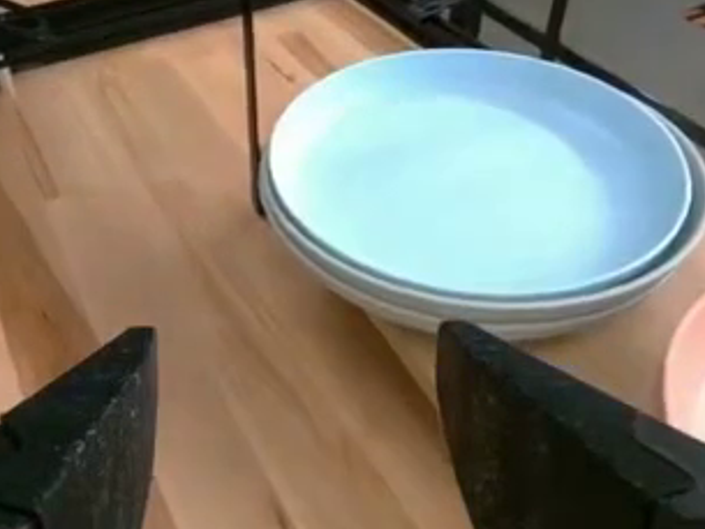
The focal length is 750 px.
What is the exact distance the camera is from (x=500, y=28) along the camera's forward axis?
2302 mm

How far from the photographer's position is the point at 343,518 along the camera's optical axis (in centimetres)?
31.4

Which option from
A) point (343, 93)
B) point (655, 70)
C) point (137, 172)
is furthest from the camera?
point (655, 70)

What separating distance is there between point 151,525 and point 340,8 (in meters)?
0.474

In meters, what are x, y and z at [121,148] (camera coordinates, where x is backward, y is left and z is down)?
(-0.486, 0.156, -0.078)

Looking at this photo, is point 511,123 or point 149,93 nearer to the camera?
point 511,123

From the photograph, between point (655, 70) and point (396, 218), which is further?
point (655, 70)

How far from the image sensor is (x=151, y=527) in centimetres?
30.3

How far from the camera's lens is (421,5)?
0.599m

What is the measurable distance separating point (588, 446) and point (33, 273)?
0.383 metres

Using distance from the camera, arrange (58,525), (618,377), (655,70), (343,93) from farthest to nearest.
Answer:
(655,70) → (343,93) → (618,377) → (58,525)

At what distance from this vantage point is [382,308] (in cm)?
30.2

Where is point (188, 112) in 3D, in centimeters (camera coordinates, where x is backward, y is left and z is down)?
(-52.1, 11.7, -10.9)

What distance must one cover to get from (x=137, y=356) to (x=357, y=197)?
0.278 metres

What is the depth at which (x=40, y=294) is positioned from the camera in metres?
0.390

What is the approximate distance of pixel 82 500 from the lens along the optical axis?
0.220 ft

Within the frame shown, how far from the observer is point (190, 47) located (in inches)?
23.13

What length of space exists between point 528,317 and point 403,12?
0.383 metres

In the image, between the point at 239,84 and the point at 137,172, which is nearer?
the point at 137,172

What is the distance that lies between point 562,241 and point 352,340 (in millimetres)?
109

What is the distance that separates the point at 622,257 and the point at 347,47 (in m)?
0.334

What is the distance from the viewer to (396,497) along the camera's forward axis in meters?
0.323

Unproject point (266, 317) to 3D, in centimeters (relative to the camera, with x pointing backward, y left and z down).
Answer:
(-38.8, 4.5, 2.7)
